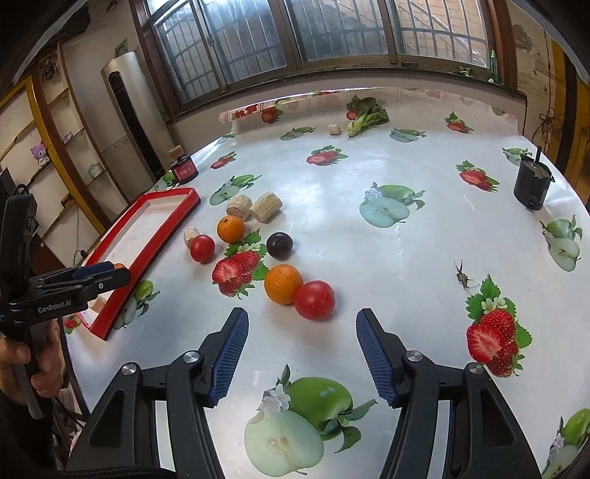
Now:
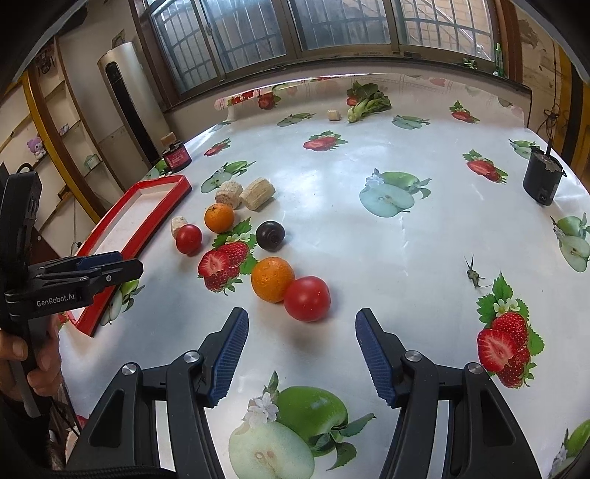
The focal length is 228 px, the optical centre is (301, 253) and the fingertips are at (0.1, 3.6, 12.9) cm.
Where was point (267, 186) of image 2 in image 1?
[275, 199]
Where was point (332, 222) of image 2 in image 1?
[335, 233]
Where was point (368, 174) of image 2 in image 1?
[367, 188]
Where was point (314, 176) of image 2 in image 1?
[317, 190]
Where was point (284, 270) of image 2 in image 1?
[294, 275]
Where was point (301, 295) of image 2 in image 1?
[309, 297]
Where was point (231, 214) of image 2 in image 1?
[242, 226]
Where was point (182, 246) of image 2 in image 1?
[197, 255]
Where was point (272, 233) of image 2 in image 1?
[281, 243]
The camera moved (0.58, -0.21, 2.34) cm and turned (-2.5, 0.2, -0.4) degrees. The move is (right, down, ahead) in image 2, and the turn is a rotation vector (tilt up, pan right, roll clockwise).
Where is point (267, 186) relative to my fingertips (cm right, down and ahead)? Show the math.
Same point in image 1: (275, 199)
Lens distortion: small
Corrected for the turn = (275, 199) rotated by (2.5, -0.2, 0.4) degrees = (274, 188)
Shift in x = 274 - 267 = 7 px, too small to triangulate
Depth: about 25.2 cm
Right of the camera: about -3.8 cm
Down from the camera: about -7.8 cm
Offset = (right, down, depth) - fingertips = (-3.8, -7.8, 25.2) - (0.1, 3.6, 12.9) = (-3.9, -11.4, 12.3) cm
Between the fingers? no
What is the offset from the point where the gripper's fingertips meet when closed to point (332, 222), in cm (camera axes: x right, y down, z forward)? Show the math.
Same point in image 1: (335, 233)
Lens distortion: small
Corrected for the turn = (335, 233) rotated by (2.5, -0.2, 0.4) degrees = (335, 223)
Shift in x = 335 - 332 = 3 px, too small to triangulate
Depth: about 22.0 cm
Right of the camera: about 3.1 cm
Down from the camera: about -3.1 cm
Offset = (right, down, depth) - fingertips = (3.1, -3.1, 22.0) - (0.1, 3.6, 12.9) = (3.0, -6.7, 9.1) cm
Between the fingers? no
